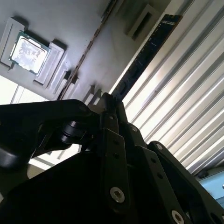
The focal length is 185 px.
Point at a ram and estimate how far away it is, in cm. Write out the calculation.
Location: (147, 51)
Edges: (115, 96), (174, 15)
Size in pixels = √((174 - 115)² + (96 - 15)²) = 100 px
True size ≈ 7.1 cm
Depth = focal length × true size / size in pixels = 185 × 7.1 / 100 = 13.1 cm
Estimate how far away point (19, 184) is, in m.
0.06
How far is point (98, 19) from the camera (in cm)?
20.0
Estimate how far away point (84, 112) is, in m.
0.11
